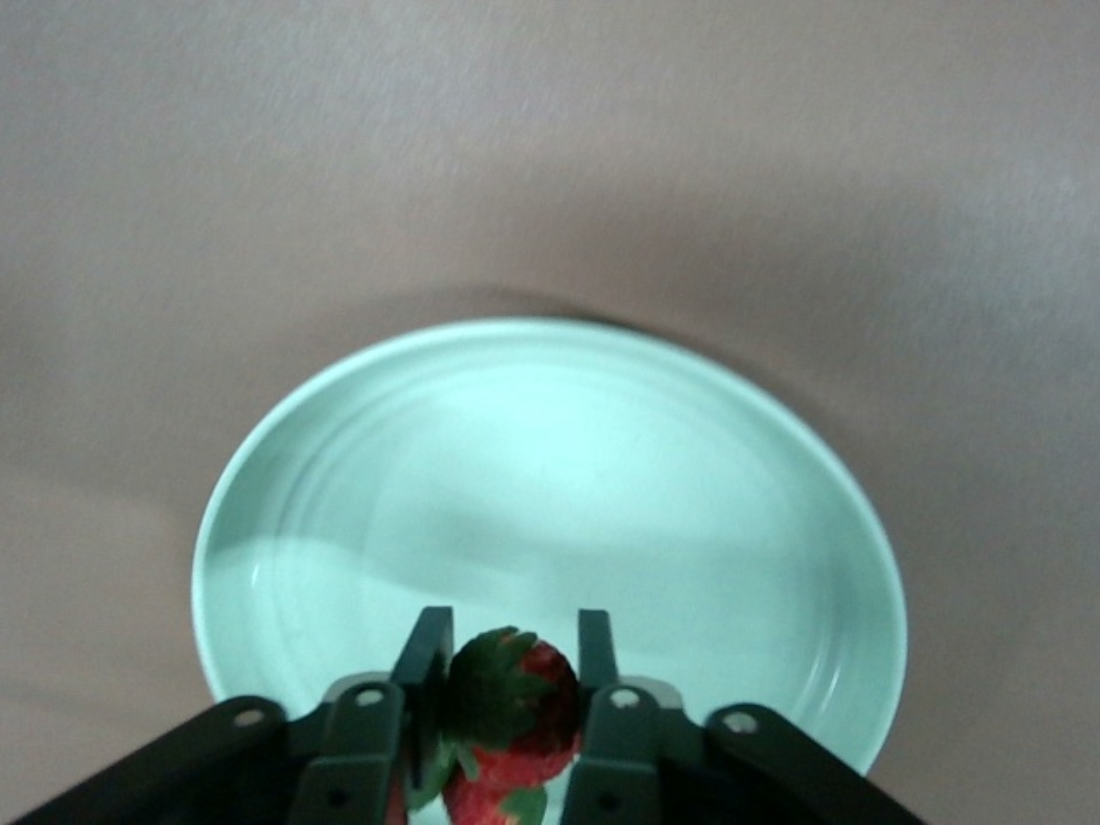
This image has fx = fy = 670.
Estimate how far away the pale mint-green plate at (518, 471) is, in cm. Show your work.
Physical size ~ 17.5 cm
Edges: (211, 497), (894, 562)
Size in the image = sqrt((894 - 211)**2 + (562 - 497)**2) = 686 px
Depth = focal length * physical size / size in the image = 670 * 17.5 / 686 = 17.1 cm
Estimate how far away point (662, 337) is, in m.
0.178
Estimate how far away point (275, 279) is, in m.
0.181
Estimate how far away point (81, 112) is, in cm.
16.9
